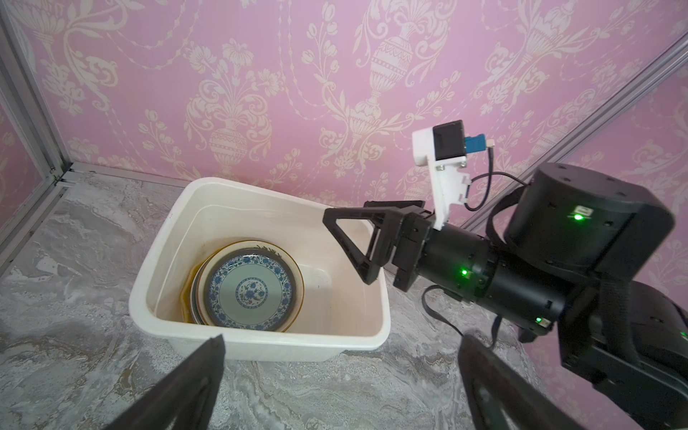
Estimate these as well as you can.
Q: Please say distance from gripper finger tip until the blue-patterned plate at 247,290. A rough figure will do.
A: 0.39 meters
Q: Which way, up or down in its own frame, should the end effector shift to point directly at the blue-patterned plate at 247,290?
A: down
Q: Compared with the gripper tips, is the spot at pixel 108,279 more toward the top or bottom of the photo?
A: top
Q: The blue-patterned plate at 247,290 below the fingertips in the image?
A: no
